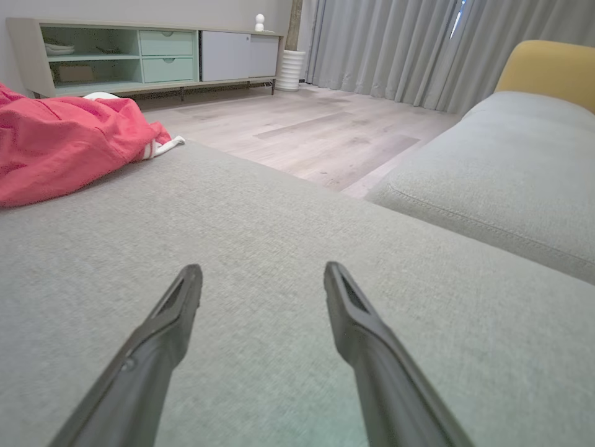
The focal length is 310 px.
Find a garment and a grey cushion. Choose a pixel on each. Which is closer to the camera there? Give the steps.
Garment: at (2, 149), depth ≈ 26.3 cm
Grey cushion: at (11, 292), depth ≈ 19.3 cm
Depths: 19.3 < 26.3
Answer: grey cushion
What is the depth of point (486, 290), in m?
0.223
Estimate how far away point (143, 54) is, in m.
1.845
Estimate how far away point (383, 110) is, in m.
2.763
